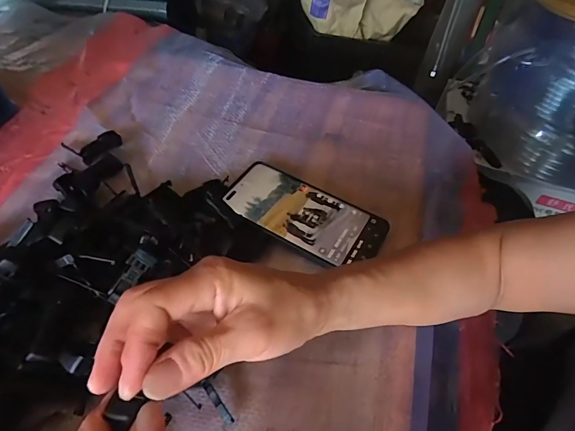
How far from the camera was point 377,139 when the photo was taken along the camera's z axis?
48.7cm

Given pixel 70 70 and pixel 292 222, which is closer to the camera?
pixel 292 222

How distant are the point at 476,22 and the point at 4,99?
4.061 ft

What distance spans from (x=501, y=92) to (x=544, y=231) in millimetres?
620

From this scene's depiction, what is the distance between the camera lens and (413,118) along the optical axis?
0.53 m

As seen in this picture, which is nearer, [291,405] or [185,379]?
[185,379]

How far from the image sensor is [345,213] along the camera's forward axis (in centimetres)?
38.3

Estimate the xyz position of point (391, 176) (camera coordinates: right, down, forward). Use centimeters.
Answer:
(12.5, -4.7, 44.5)

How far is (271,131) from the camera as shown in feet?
1.59

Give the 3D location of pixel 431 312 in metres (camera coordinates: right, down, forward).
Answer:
(0.113, 0.076, 0.289)

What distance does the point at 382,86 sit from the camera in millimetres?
581

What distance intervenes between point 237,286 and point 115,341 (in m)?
0.07

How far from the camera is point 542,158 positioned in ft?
2.55

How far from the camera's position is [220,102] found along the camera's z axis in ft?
1.71

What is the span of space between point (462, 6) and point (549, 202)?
1.801ft

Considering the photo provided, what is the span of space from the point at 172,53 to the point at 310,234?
0.41 meters

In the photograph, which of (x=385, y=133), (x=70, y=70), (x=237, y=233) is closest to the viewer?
(x=237, y=233)

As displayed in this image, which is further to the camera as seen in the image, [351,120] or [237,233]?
[351,120]

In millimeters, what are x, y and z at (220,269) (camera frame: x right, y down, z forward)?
(-37, 30, 211)

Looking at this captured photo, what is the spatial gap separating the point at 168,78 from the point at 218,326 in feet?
1.53

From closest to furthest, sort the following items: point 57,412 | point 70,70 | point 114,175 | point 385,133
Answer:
point 57,412
point 114,175
point 385,133
point 70,70

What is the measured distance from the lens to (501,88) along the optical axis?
77.2 centimetres

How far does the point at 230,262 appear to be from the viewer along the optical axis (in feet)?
0.72
